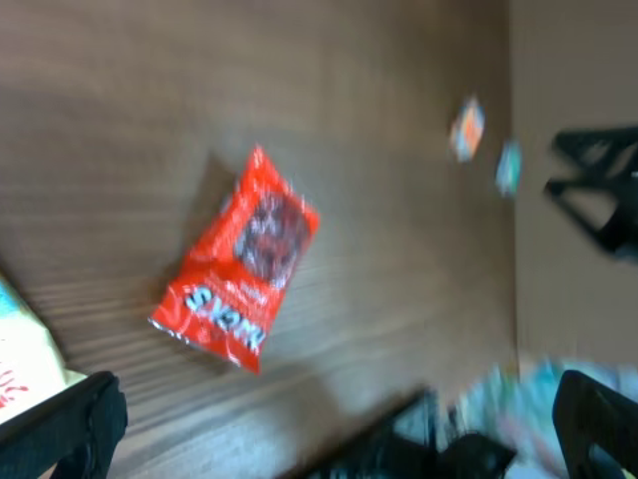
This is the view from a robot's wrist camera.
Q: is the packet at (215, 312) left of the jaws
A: yes
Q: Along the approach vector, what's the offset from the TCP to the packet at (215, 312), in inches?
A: 8in
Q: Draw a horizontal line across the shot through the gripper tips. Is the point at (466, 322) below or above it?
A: above
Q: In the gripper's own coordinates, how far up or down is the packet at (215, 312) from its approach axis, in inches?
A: 5in down
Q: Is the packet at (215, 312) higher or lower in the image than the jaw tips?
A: higher
